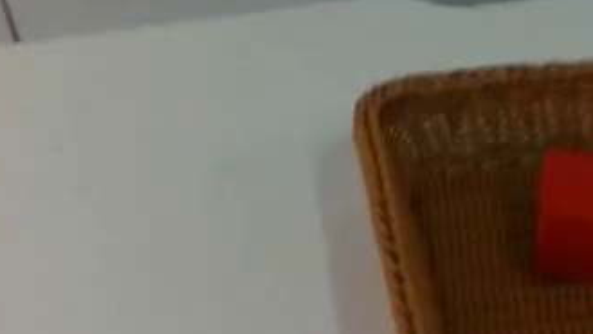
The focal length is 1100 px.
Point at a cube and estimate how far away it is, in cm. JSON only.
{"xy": [586, 190], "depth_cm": 56.2}
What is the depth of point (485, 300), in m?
0.577
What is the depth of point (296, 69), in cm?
73.9
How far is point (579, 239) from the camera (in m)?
0.556
